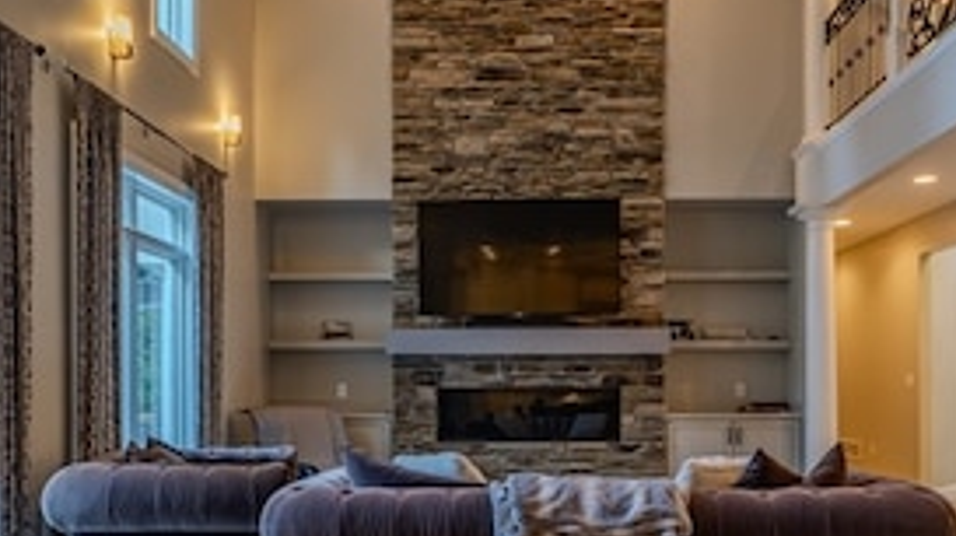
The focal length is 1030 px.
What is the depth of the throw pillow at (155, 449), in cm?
480.9
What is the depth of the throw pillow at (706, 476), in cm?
384.0
